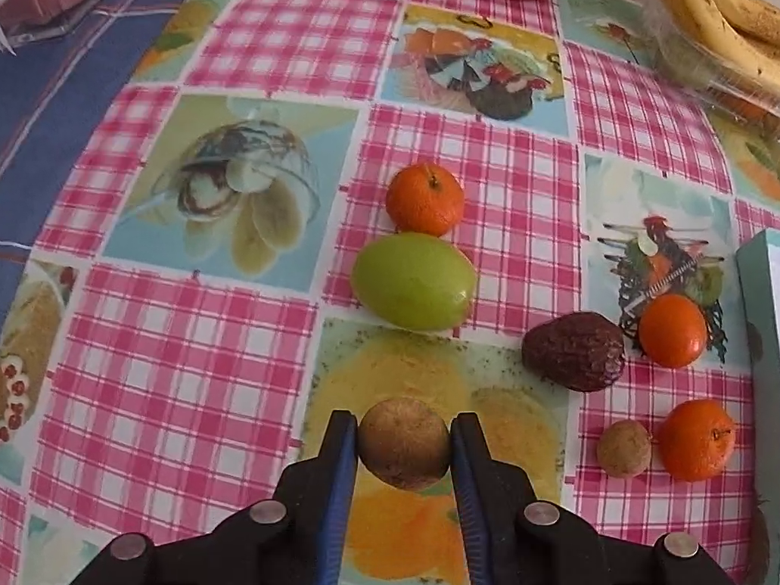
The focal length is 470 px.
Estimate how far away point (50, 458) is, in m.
0.161
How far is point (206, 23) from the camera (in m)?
0.269
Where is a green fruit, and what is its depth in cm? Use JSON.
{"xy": [411, 282], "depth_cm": 17.6}
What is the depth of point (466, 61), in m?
0.268
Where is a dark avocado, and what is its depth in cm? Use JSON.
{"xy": [572, 350], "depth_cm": 17.9}
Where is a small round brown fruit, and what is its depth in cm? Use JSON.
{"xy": [401, 458], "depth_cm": 11.1}
